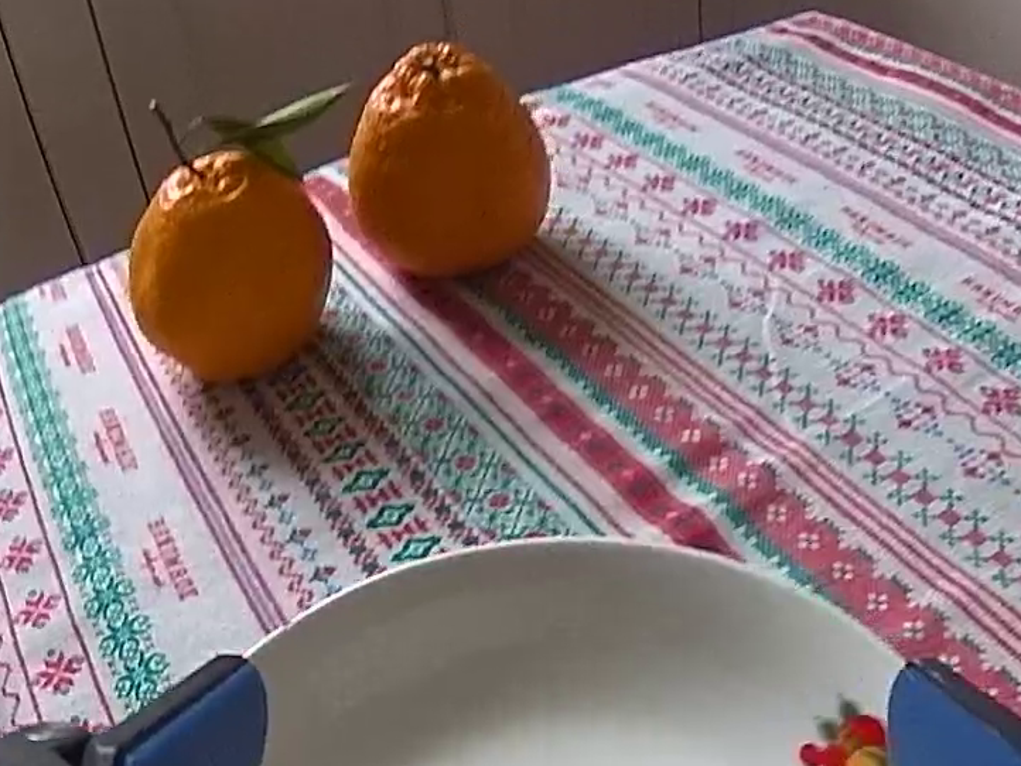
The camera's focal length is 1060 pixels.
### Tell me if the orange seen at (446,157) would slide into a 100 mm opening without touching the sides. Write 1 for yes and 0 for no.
1

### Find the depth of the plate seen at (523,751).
242 mm.

